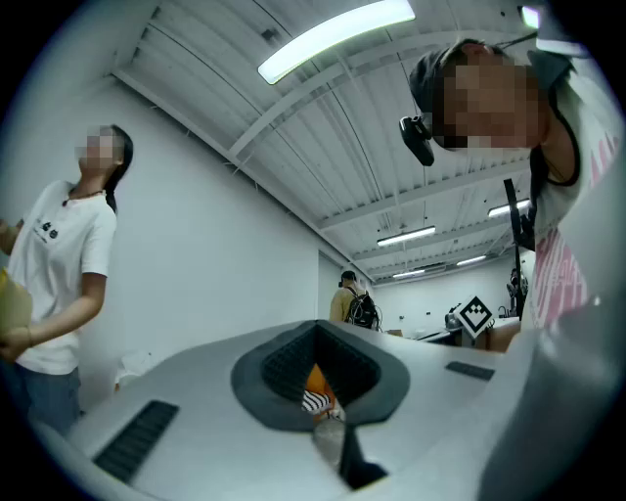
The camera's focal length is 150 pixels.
Check which of the surface at (188, 208) and the surface at (268, 250) is farther from the camera. The surface at (268, 250).
How much distance separates the camera from the surface at (288, 248)? 2.03 m.
The surface at (202, 193) closer than 0.65 m to the lens? Nope.
Tell me: the surface at (419, 207) or the surface at (400, 310), which is nearer the camera? The surface at (419, 207).
Compute the norm of the vector from the surface at (419, 207) to the surface at (202, 193). 3.01 m.
From where this photo was taken, how far away is the surface at (398, 318)? 4.54 m.
